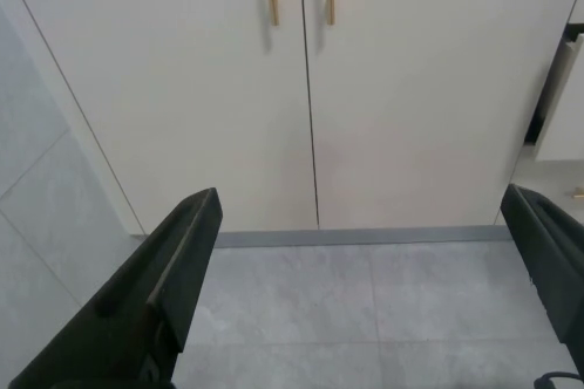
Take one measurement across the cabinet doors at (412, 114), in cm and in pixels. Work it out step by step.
Real span ≈ 40.4 cm
Edges: (312, 114), (530, 114)
Apparent span = 530 − 312 = 218 px
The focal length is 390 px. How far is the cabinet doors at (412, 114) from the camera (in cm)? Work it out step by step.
Distance from the camera = focal length × real span ÷ apparent span = 390 × 40.4 ÷ 218 = 72.3 cm
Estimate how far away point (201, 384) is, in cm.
80.8
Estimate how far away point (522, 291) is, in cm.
92.4
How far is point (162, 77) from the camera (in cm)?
65.3
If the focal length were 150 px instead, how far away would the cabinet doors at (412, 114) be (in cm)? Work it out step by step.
Distance from the camera = focal length × real span ÷ apparent span = 150 × 40.4 ÷ 218 = 27.8 cm
